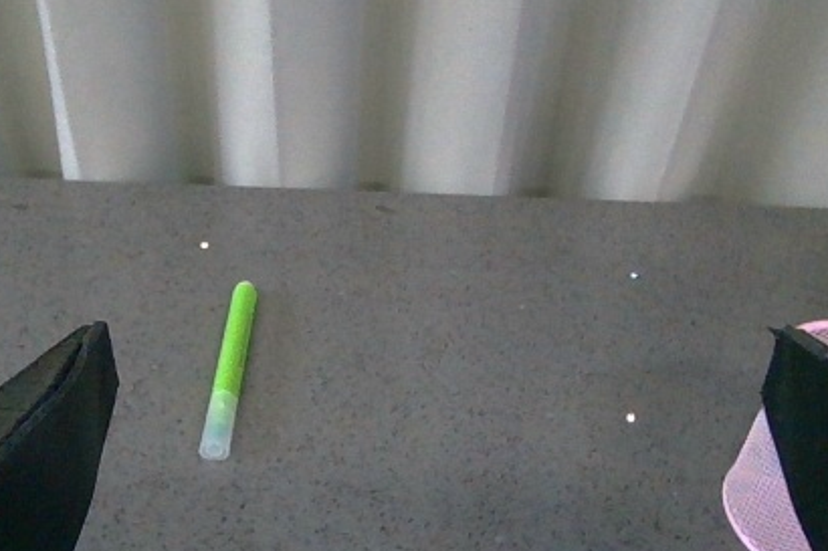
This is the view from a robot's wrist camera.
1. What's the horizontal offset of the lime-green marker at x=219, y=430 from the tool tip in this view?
8.3 centimeters left, approximately.
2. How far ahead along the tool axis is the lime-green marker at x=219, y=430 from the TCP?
That'd be 23.2 centimeters.
